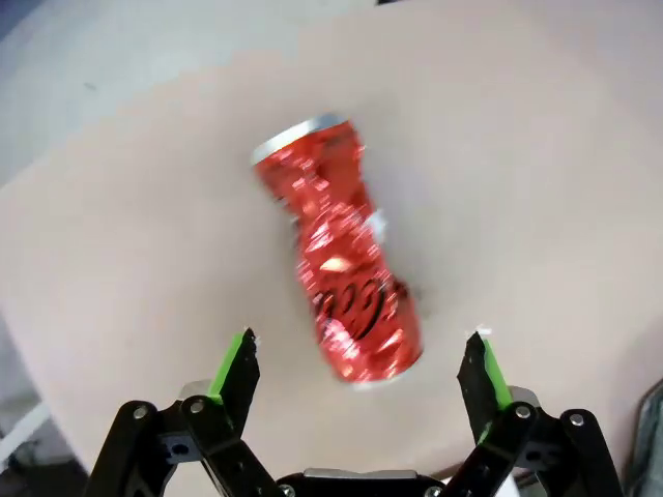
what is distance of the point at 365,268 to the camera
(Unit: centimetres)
17 centimetres
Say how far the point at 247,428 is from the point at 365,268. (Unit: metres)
0.15 metres
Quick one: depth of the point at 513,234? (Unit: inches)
8 inches
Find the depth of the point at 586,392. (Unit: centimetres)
23 centimetres
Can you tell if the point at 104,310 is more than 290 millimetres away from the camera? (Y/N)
N
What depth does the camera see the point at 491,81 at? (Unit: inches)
8 inches
